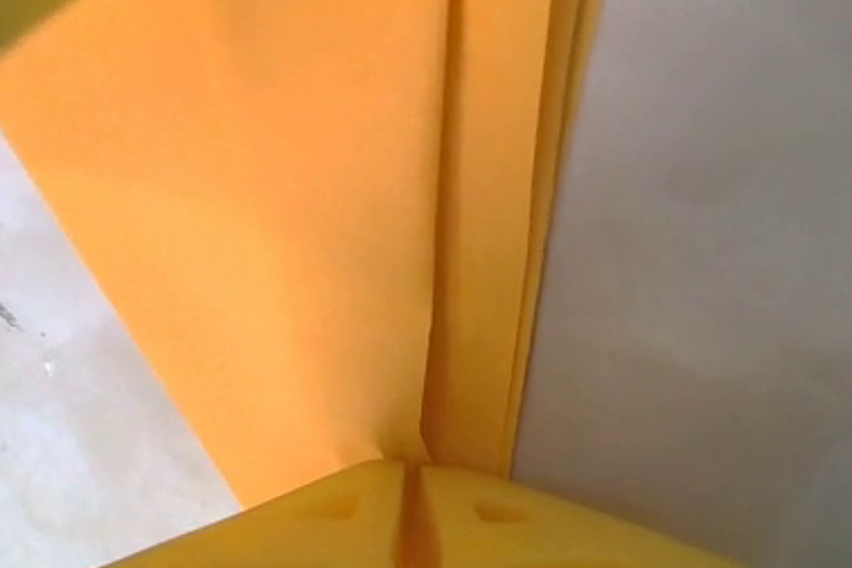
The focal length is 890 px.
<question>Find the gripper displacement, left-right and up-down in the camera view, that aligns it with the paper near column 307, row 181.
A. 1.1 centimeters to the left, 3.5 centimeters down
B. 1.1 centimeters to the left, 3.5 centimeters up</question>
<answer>B</answer>
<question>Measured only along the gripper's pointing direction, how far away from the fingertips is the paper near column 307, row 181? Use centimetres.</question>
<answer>0.6 centimeters</answer>
